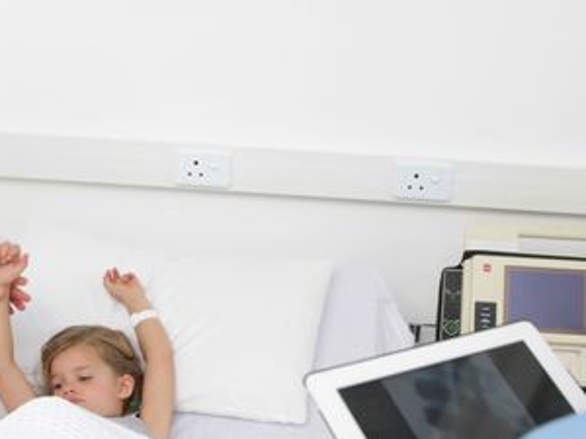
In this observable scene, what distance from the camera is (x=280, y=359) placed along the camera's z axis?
218 cm

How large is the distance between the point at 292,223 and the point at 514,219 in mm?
495

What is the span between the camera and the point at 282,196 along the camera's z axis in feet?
8.30

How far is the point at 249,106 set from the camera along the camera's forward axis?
2507 millimetres

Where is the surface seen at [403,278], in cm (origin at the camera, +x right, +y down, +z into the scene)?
(25, 13, 257)

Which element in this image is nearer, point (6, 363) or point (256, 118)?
point (6, 363)

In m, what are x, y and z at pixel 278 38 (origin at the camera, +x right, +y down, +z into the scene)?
(-0.03, -0.41, 2.48)

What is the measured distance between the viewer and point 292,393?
2142 mm

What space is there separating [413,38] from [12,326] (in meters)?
1.08

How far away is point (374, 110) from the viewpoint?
8.23 feet

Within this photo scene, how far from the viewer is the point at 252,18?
2471 mm

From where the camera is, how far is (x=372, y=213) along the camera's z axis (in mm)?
2544

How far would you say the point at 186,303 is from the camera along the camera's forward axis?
226 centimetres

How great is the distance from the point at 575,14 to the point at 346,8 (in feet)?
1.62

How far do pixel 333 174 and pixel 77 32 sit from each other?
2.18ft

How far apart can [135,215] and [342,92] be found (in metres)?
0.55

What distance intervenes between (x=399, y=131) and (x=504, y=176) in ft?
0.82

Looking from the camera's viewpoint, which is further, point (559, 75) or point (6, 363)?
point (559, 75)

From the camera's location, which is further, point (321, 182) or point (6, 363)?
point (321, 182)

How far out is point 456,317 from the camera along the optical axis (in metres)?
2.23

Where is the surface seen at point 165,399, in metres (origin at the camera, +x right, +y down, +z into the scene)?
(-0.24, 0.34, 2.11)
